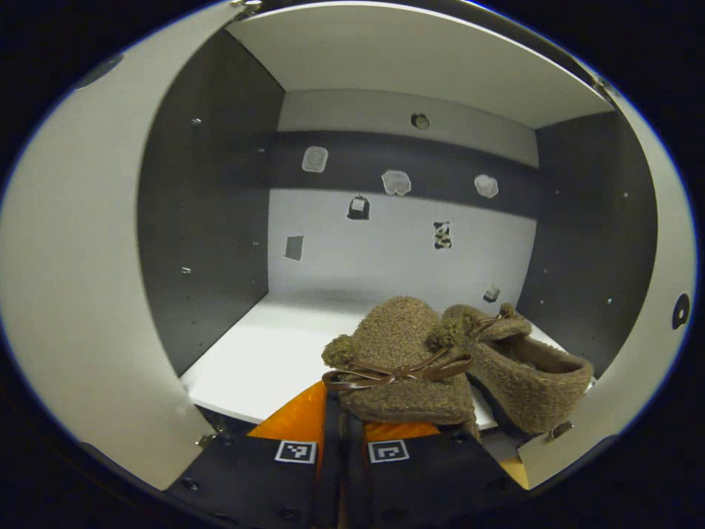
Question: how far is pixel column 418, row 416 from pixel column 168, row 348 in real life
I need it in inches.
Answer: Around 8.6 inches.

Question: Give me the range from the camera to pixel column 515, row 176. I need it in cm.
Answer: Around 32.5 centimeters.

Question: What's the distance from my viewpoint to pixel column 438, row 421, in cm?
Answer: Around 8.0 centimeters.

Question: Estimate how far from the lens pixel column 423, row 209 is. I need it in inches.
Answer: Around 14.1 inches.

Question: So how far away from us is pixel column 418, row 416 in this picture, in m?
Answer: Around 0.081 meters.

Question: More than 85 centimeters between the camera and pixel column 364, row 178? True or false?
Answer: False.

